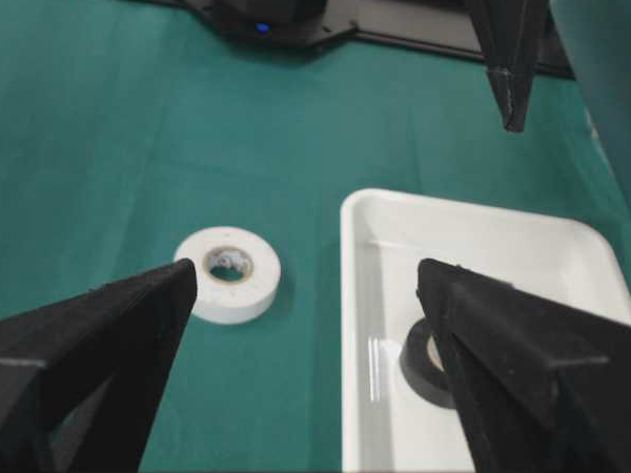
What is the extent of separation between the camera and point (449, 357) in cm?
13.5

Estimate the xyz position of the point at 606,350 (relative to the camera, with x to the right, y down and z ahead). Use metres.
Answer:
(0.039, 0.015, 0.091)

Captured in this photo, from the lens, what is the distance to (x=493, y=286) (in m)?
0.123

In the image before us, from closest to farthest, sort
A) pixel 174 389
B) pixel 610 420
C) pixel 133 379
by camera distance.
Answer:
pixel 610 420 < pixel 133 379 < pixel 174 389

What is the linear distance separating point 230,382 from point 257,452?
1.98 inches

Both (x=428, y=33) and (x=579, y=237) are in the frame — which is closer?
(x=579, y=237)

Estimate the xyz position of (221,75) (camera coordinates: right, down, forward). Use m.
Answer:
(-0.090, -0.155, 0.660)

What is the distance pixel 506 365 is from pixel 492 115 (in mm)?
638

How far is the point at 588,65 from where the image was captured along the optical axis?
0.735 metres

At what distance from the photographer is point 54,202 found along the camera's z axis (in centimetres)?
50.8

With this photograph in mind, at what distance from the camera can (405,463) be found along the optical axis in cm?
41.3

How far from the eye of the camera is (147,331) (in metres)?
0.123

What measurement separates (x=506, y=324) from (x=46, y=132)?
0.528 metres

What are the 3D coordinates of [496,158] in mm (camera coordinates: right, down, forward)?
(174, -75, 657)

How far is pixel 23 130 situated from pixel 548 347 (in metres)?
0.543

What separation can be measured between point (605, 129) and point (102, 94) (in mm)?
484

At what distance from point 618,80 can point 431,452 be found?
1.446 feet

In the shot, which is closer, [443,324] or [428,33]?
[443,324]

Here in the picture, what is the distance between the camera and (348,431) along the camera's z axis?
377 millimetres

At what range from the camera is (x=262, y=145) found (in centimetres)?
60.0

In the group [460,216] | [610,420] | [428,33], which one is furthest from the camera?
[428,33]

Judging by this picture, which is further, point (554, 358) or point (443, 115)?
point (443, 115)

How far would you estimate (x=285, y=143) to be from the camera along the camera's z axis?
1.996 feet
